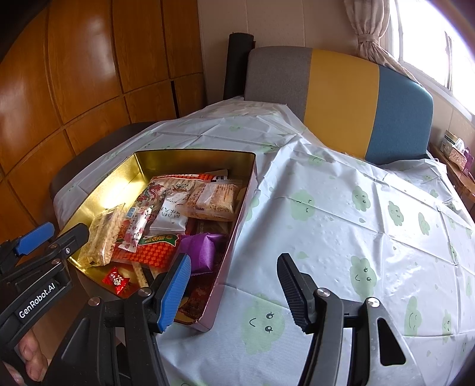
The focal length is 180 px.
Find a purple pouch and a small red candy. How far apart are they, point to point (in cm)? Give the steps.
Purple pouch: pixel (202, 249), depth: about 17.2 cm
Small red candy: pixel (115, 278), depth: about 18.0 cm
Difference in the image plane: about 12.7 cm
Depth difference = 18.0 - 17.2 = 0.8 cm
Straight-line distance = sqrt(difference in the image plane^2 + depth difference^2) = sqrt(12.7^2 + 0.8^2) = 12.7 cm
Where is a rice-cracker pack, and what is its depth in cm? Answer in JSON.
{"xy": [213, 198], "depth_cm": 22.6}
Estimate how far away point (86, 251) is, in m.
0.196
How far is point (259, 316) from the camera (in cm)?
16.4
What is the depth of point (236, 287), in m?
0.191
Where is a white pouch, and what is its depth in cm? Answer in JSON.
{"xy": [170, 215], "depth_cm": 22.6}
